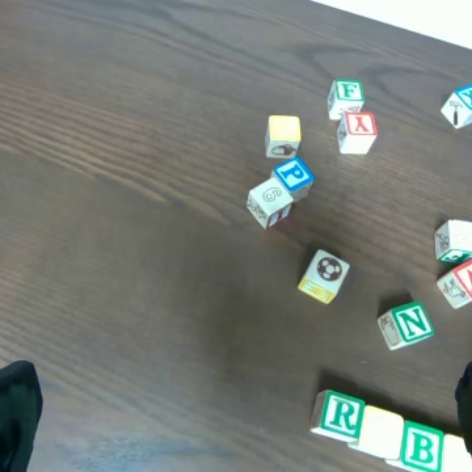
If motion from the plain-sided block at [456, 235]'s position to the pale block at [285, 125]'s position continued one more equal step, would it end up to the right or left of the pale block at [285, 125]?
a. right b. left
b
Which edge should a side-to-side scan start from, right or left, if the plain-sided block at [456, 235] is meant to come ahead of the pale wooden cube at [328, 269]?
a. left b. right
b
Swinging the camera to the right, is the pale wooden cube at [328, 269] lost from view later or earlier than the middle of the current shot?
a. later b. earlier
a
